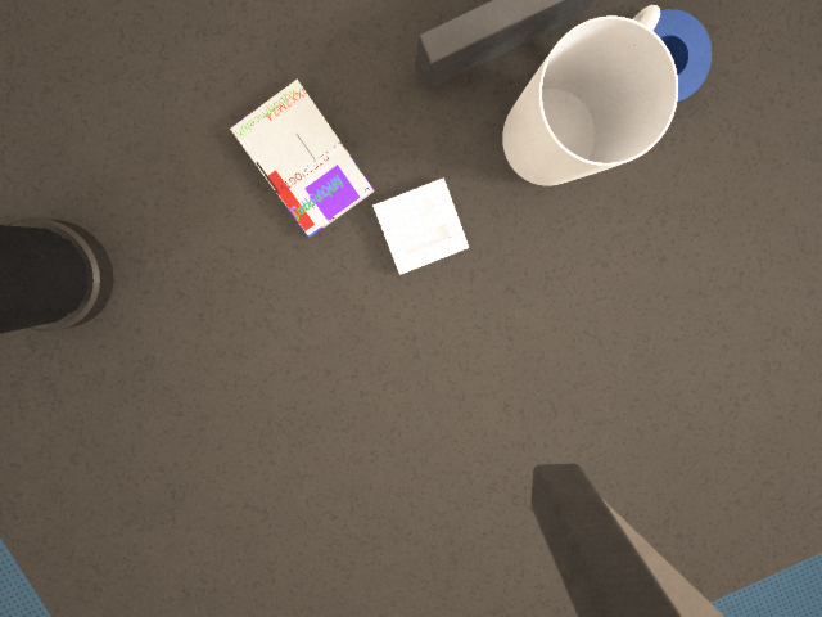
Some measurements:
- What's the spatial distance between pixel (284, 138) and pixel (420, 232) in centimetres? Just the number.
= 13.0
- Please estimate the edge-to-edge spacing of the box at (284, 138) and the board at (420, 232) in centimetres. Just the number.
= 1.0
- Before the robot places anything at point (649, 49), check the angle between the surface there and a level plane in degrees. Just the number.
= 89
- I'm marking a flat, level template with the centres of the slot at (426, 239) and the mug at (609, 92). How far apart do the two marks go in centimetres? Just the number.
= 13.4
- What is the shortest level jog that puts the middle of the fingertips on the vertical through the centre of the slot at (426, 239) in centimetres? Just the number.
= 7.6
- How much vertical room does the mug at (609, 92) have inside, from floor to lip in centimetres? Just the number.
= 9.9
